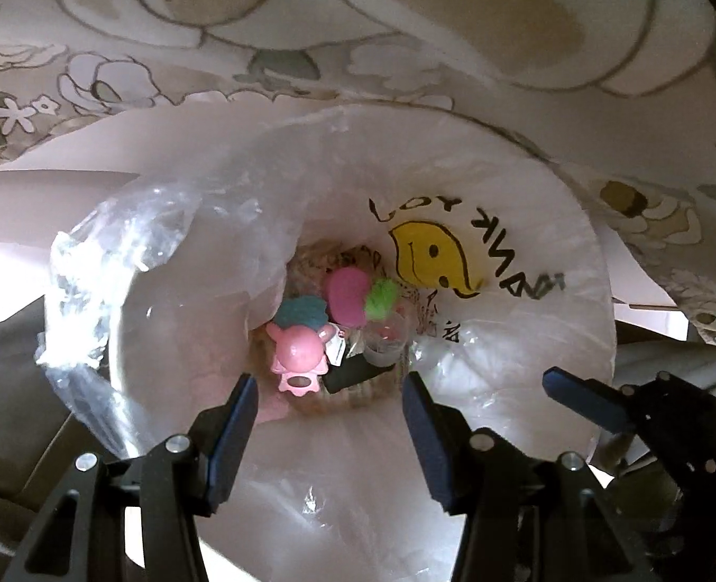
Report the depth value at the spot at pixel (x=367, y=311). 0.345 m
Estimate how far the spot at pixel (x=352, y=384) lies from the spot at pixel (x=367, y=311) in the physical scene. 0.091 m
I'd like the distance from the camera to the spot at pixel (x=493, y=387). 0.228 m
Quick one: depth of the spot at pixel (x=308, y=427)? 0.284 m
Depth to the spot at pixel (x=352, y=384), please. 0.366 m
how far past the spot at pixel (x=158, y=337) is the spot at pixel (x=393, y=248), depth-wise 0.183 m
